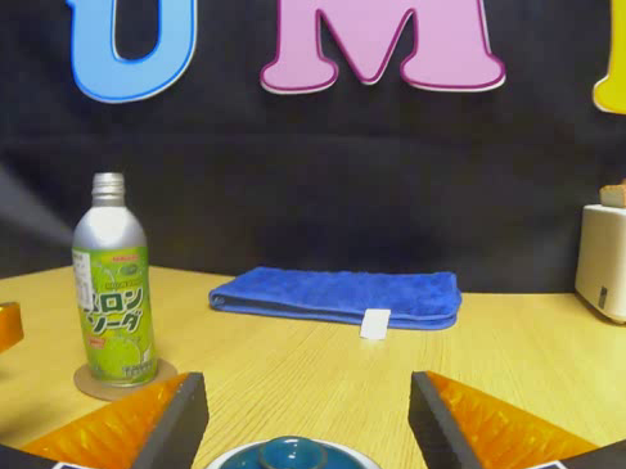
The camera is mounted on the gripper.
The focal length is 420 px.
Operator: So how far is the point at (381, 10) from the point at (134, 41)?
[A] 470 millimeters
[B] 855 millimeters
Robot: A
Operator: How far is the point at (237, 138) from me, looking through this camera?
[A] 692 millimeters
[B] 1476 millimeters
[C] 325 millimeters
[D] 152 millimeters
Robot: A
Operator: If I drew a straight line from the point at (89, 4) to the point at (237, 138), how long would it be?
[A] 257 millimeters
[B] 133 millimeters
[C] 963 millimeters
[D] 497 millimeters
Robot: D
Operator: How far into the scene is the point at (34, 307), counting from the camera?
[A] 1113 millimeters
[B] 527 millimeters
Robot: B
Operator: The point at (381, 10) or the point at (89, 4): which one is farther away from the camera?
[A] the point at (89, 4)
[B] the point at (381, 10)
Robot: A
